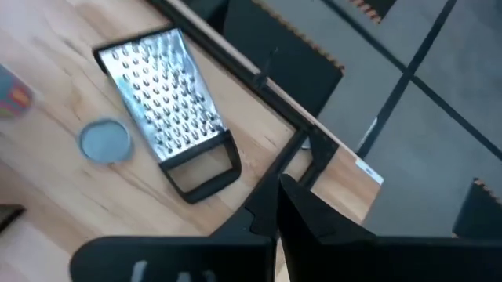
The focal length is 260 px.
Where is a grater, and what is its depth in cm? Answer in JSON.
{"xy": [147, 62], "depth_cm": 35.3}
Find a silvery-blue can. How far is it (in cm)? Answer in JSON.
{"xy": [16, 94], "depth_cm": 33.0}
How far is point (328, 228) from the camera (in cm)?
6.3
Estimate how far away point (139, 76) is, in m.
0.35
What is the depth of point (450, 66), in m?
1.98
